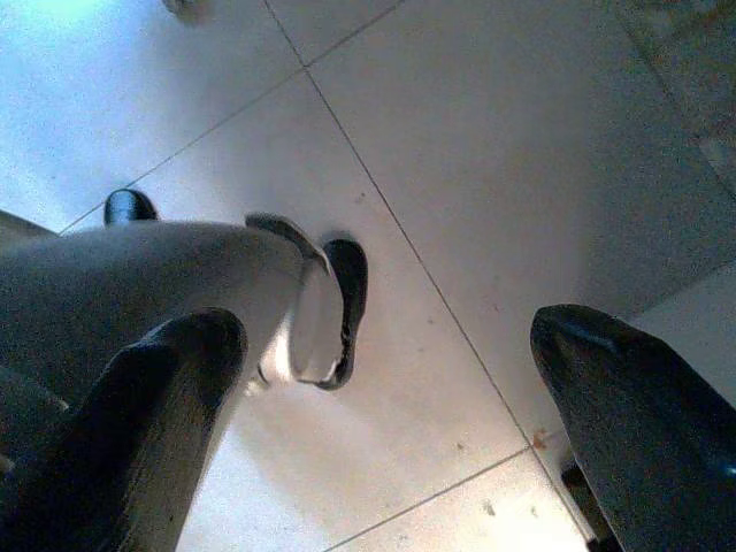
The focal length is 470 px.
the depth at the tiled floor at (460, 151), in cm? 58.0 cm.
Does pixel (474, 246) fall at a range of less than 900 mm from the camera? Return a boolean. True
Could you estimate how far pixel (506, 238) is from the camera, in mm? 589 mm.
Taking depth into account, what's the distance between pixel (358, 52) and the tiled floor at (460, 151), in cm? 17.8 cm.
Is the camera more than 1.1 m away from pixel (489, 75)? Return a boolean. False
